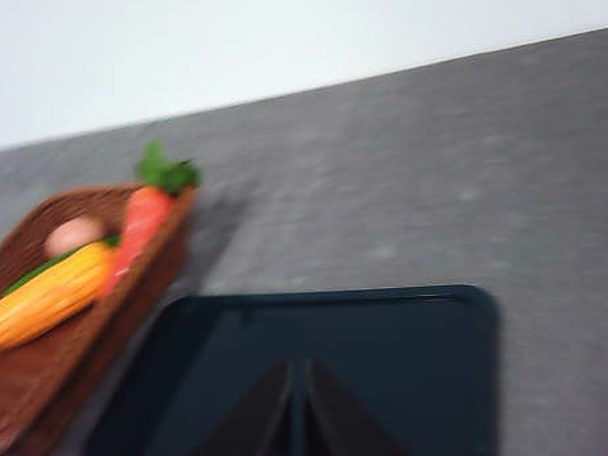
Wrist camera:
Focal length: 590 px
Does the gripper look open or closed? The fingertips are close together, so it looks closed or nearly closed.
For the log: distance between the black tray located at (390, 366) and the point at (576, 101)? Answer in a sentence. The straight-line distance between the black tray located at (390, 366) and the point at (576, 101) is 330 millimetres.
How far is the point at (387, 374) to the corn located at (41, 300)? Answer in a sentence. The segment joining the point at (387, 374) and the corn located at (41, 300) has a length of 296 millimetres.
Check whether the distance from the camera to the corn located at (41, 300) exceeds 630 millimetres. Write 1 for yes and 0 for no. 0
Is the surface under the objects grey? Yes, the surface is grey.
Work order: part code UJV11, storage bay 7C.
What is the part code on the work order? UJV11
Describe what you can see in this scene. A brown basket on the left holds a yellow corn cob, an orange-red carrot with a green top and a rounded pinkish-brown item. A dark, empty tray sits in front, with the tips of a dark gripper at the bottom of the view. The background behind the table is white.
